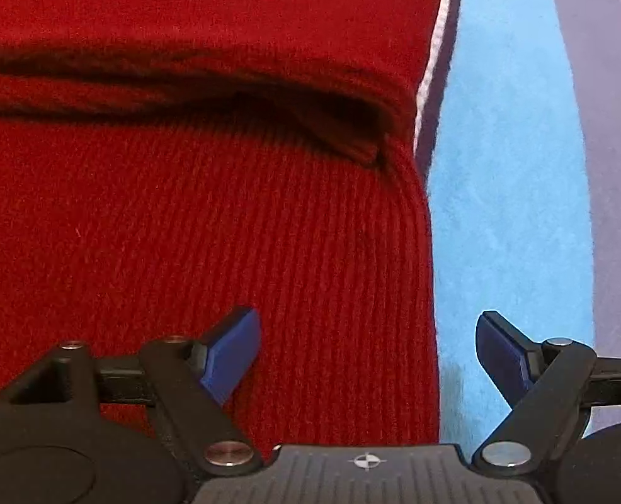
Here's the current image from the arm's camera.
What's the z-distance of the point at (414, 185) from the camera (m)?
About 0.212 metres
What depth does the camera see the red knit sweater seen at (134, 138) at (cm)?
About 21.9 centimetres
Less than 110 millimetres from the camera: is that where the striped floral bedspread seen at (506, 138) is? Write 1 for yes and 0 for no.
0
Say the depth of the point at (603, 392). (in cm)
About 8.0 centimetres
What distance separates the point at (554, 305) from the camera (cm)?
About 20.8 centimetres
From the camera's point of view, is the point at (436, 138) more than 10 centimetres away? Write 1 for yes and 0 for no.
1
